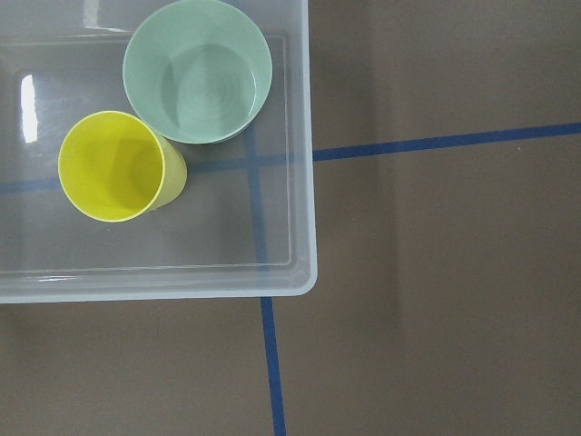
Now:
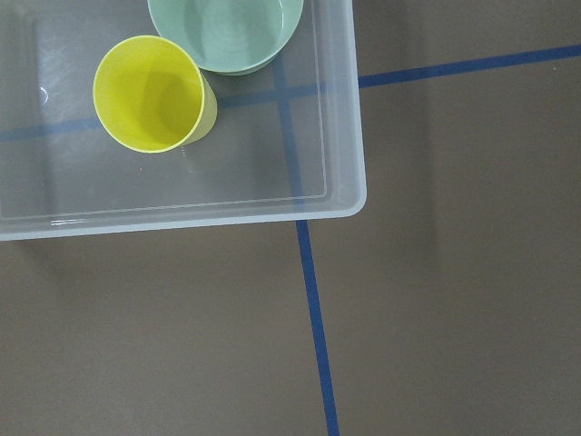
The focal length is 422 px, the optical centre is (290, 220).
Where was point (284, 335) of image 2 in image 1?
[242, 404]
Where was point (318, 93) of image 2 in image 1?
[286, 163]
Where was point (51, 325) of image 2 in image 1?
[8, 382]
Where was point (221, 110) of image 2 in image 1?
[192, 175]
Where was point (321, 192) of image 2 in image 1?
[286, 258]
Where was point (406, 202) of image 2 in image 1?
[370, 273]
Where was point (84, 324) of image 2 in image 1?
[41, 383]
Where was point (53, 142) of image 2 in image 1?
[25, 199]
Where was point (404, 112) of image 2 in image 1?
[370, 184]
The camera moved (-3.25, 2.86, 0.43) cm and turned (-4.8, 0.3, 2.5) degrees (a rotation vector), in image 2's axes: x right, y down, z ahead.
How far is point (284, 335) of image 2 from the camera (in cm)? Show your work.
Match in image 1: (242, 404)
Lens distortion: small
With the camera's turn undone = (242, 404) rotated by (4.8, -0.3, -2.5) degrees = (248, 365)
Shift in x = 248 − 284 = -36 px
Pixels from centre = 248 − 290 = -42 px
Depth = (focal length × move right − pixels from centre × move ahead) / shift = (422 × (-3.25) − (-42) × 0.43) / (-36) = (-1371.5 − (-18.06)) / (-36) = -1353.44 / (-36) = 37.6 cm
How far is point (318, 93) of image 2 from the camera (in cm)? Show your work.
Match in image 1: (286, 163)
Lens distortion: small
With the camera's turn undone = (286, 163) rotated by (4.8, -0.3, -2.5) degrees = (280, 127)
Shift in x = 280 − 318 = -38 px
Pixels from centre = 280 − 290 = -10 px
Depth = (focal length × move right − pixels from centre × move ahead) / shift = (422 × (-3.25) − (-10) × 0.43) / (-38) = (-1371.5 − (-4.3)) / (-38) = -1367.2 / (-38) = 36.0 cm
